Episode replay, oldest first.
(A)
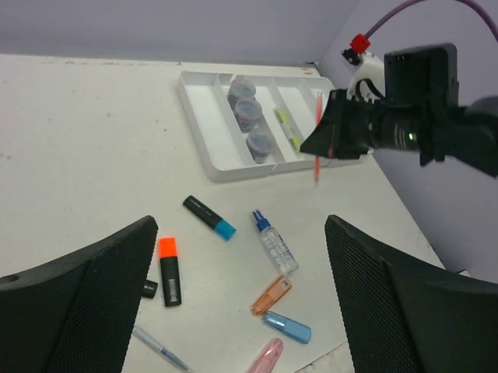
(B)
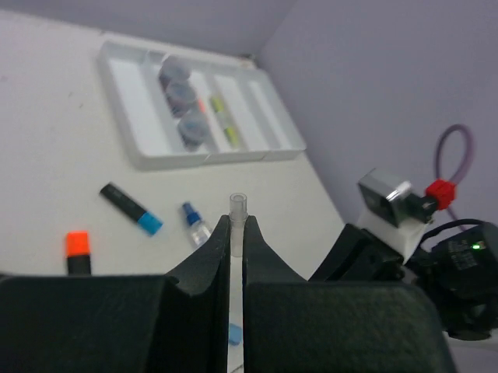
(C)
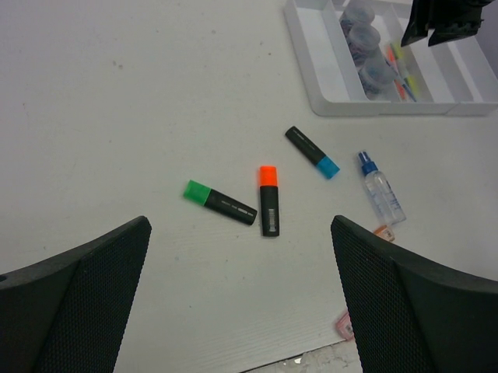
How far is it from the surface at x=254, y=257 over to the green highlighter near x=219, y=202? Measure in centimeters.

8.7 cm

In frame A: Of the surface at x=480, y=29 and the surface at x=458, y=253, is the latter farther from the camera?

yep

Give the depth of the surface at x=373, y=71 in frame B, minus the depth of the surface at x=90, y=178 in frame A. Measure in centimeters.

21.9 cm

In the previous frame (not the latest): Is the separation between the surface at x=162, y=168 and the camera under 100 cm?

yep

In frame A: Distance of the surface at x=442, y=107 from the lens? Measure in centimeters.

31.2 cm

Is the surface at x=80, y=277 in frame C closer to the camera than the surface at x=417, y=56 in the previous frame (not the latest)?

yep

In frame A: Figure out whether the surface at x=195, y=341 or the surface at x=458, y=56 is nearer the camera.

the surface at x=195, y=341

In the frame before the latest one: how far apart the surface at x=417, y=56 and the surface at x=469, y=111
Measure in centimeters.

16.1 cm

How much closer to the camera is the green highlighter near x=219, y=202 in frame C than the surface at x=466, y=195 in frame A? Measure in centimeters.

27.0 cm

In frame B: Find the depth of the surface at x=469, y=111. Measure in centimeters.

59.7 cm

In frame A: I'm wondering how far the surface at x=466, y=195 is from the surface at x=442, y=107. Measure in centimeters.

48.2 cm

